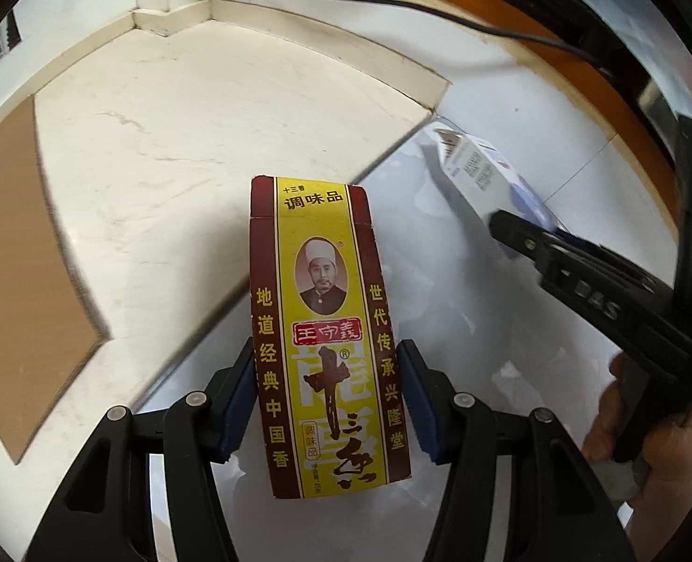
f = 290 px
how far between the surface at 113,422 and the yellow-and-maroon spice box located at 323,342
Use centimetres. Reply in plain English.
Around 7.8 cm.

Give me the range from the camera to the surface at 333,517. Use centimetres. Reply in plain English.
About 11.1 cm from the camera.

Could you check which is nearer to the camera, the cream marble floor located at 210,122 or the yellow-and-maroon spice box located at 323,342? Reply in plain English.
That would be the yellow-and-maroon spice box.

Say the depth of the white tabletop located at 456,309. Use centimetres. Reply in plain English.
Maybe 16.5 cm.

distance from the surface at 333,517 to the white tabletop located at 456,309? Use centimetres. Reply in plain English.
Straight line: 13.7 cm.

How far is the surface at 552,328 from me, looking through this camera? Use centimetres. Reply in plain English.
Roughly 17.9 cm.

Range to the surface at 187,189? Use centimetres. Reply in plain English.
Roughly 15.6 cm from the viewpoint.

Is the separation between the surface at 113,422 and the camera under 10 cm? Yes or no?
Yes

